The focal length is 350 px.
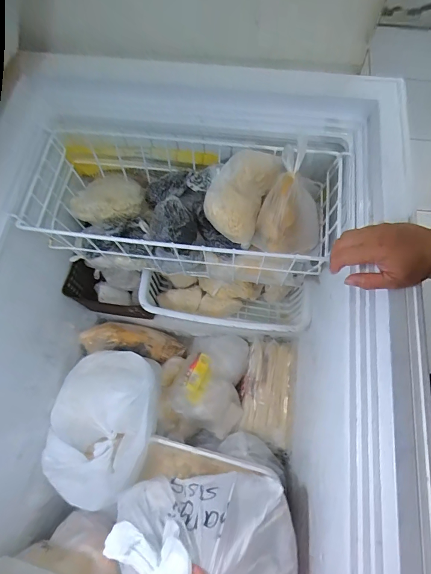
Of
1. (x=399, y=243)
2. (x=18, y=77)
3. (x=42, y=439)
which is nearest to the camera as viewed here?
(x=399, y=243)

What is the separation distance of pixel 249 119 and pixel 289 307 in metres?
0.440

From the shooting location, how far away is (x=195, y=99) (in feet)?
1.961

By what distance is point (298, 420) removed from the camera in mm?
731

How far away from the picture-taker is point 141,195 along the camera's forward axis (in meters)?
0.714

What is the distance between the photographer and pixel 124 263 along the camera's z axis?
2.274ft

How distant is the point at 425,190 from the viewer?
1.524 m

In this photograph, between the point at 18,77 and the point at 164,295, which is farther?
the point at 164,295

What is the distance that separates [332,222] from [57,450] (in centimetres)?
68.5

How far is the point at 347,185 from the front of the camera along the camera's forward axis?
0.585 meters

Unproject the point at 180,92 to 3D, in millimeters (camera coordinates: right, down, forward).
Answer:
(-58, -325, 593)

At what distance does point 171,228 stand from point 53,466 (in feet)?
1.730

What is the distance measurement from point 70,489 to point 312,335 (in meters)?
0.571

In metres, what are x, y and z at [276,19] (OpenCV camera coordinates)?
(0.115, -0.503, 0.666)

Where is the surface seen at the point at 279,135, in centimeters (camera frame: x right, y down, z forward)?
(11.0, -26.2, 61.4)

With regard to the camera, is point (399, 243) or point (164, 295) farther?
point (164, 295)

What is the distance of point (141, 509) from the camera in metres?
0.583

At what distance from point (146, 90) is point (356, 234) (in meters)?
0.421

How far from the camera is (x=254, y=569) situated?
1.661 feet

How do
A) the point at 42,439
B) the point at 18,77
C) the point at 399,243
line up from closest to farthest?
the point at 399,243 < the point at 18,77 < the point at 42,439

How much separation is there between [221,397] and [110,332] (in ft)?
0.974

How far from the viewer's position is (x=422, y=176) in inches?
59.77

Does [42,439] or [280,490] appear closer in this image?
[280,490]
